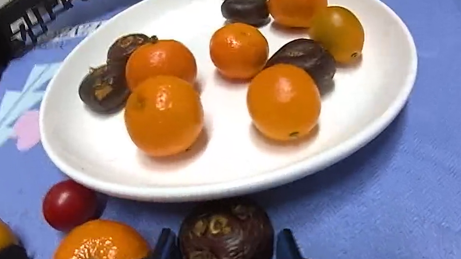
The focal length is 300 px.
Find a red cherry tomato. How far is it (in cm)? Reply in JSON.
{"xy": [70, 204], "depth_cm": 13.8}
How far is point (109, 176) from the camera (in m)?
0.142
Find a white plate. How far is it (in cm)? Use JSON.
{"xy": [92, 146], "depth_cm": 17.6}
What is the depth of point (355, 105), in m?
0.155
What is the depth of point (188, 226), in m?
0.118
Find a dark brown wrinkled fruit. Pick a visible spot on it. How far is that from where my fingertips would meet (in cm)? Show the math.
Where the fingertips would meet: at (227, 243), depth ~ 12.9 cm
Dark brown wrinkled fruit: at (226, 239), depth ~ 10.9 cm
Forward = object depth - fingertip depth = 10.9 - 12.9 = -2.0 cm
Right of the fingertips ~ -0.1 cm
Down from the fingertips ~ -0.7 cm
Distance = sqrt(forward**2 + right**2 + down**2) = sqrt((-2.0)**2 + (-0.1)**2 + (-0.7)**2) = 2.1 cm
